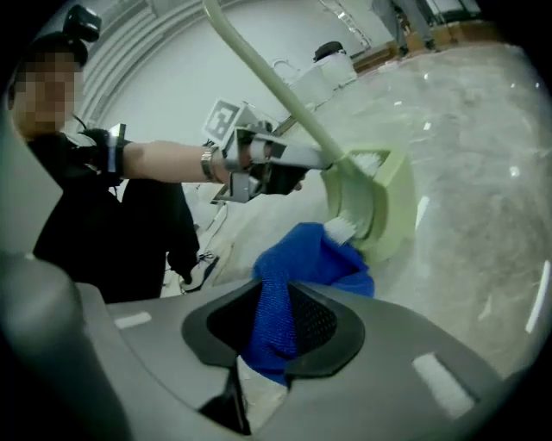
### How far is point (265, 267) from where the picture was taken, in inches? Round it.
4

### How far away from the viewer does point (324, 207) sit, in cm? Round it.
28

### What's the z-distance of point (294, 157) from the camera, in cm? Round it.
15

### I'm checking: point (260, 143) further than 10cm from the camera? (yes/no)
Yes.

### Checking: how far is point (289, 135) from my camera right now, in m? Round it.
1.13

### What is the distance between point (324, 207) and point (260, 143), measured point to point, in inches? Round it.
8

